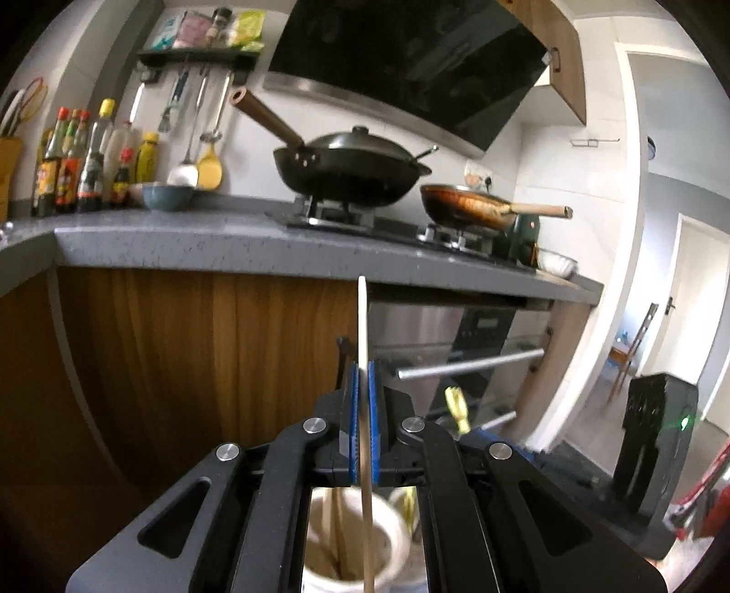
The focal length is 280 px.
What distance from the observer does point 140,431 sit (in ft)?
1.031

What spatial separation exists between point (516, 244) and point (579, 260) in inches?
11.96

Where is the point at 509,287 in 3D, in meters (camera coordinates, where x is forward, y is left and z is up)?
(0.506, -0.287, 0.028)

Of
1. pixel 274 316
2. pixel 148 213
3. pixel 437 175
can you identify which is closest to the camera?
pixel 274 316

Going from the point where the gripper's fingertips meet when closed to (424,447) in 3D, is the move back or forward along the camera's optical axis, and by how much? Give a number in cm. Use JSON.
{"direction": "back", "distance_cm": 6.2}

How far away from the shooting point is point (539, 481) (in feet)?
0.165

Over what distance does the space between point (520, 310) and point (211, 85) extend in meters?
1.075

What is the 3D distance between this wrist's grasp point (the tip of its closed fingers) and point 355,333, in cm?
29.4

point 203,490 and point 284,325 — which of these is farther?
point 284,325

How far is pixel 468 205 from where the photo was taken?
68.4cm

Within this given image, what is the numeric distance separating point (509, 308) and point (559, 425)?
2.751ft

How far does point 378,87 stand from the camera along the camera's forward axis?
0.708 meters

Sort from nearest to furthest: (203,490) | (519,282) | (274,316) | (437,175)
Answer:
1. (203,490)
2. (274,316)
3. (519,282)
4. (437,175)

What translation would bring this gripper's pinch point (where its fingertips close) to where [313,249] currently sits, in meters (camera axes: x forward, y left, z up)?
(0.191, 0.061, 0.096)

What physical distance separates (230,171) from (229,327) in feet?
2.030

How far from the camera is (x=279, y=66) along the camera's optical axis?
577 mm

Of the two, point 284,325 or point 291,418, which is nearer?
point 284,325

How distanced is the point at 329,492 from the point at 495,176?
138.2 centimetres

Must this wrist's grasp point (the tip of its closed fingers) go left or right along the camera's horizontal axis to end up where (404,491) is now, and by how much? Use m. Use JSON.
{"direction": "right", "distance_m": 0.035}

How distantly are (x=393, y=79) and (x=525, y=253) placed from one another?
87.5cm

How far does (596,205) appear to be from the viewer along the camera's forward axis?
0.838 meters

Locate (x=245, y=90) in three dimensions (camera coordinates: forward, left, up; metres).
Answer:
(0.276, 0.163, 0.286)

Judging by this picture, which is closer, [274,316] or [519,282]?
[274,316]

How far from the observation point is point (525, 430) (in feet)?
3.210

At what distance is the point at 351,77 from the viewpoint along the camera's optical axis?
0.665 m

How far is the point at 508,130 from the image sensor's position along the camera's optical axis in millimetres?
1093

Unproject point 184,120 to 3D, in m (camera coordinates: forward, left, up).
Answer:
(0.575, 0.540, 0.540)
